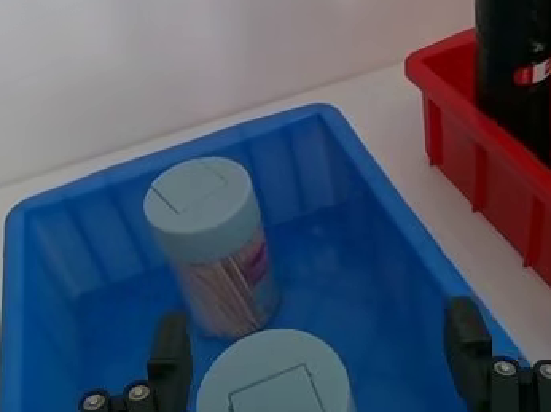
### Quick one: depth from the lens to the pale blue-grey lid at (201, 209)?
262 mm

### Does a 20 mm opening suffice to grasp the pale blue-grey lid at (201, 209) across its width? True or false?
false

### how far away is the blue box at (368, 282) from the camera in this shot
316 mm

